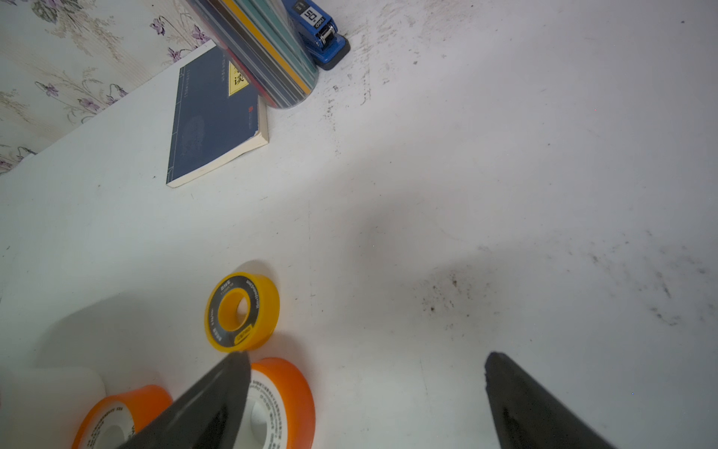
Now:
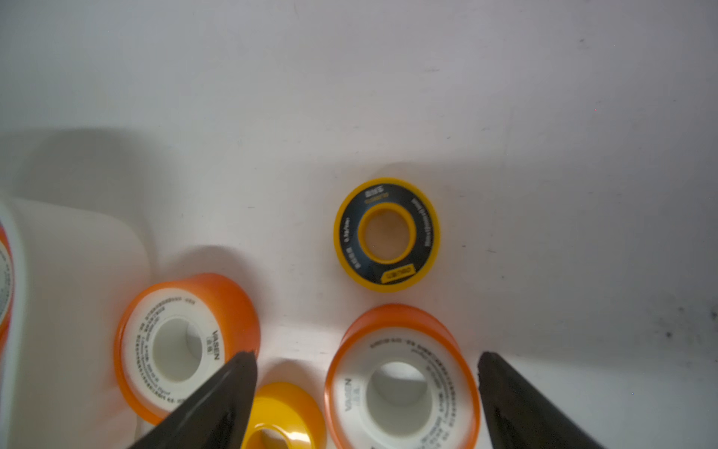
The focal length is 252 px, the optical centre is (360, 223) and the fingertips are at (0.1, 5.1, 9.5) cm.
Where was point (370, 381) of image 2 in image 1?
[245, 428]
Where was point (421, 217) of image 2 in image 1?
[252, 290]
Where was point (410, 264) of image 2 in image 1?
[249, 324]
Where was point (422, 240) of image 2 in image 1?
[254, 305]
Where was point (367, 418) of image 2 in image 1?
out of view
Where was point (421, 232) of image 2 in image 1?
[253, 300]
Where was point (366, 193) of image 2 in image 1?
[221, 288]
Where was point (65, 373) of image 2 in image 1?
out of view
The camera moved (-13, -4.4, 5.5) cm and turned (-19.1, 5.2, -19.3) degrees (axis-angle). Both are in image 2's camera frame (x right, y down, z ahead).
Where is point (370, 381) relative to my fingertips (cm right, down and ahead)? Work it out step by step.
Match in image 1: (245, 428)
Lens distortion: small
With the camera's turn undone = (245, 428) rotated by (19.1, -5.2, 19.3) degrees = (195, 278)
Parallax in x = 195 - 370 = -175 px
Pixels from centre = 195 - 360 = -165 px
Depth = (focal length · move right - pixels from centre · move ahead) / parallax = (252 · (-13) - (-165) · 5.5) / (-175) = (-3276 - (-907.5)) / (-175) = -2368.5 / (-175) = 13.5 cm
Right of the camera ≈ 0.5 cm
Down from the camera ≈ 7.9 cm
Offset = (right, down, depth) - fingertips = (0.5, 7.9, 13.5) - (0.1, 5.1, 9.5) = (0.4, 2.8, 4.0) cm
Between the fingers? no
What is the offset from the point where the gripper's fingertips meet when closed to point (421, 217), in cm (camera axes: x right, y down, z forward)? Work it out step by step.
Match in image 1: (252, 290)
Lens distortion: small
With the camera's turn undone = (252, 290) rotated by (19.1, -5.2, 19.3) degrees = (222, 162)
Parallax in x = 222 - 421 = -199 px
Pixels from centre = 222 - 360 = -138 px
Depth = (focal length · move right - pixels from centre · move ahead) / parallax = (252 · (-13) - (-138) · 5.5) / (-199) = (-3276 - (-759)) / (-199) = -2517 / (-199) = 12.6 cm
Right of the camera = (x - centre x) · depth / focal length = (421 - 360) · 12.6 / 252 = 3.1 cm
Down from the camera = (y - centre y) · depth / focal length = (217 - 223) · 12.6 / 252 = -0.3 cm
Offset = (right, down, depth) - fingertips = (3.1, -0.3, 12.6) - (0.1, 5.1, 9.5) = (3.0, -5.4, 3.1) cm
Between the fingers? no
